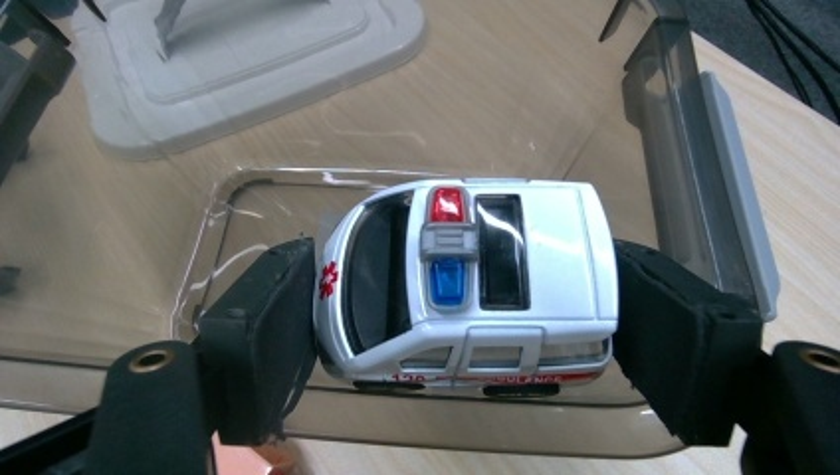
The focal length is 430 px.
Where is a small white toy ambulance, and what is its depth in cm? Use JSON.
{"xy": [468, 289], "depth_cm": 7.6}
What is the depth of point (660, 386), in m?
0.075
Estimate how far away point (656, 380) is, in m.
0.076
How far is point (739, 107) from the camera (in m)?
0.288
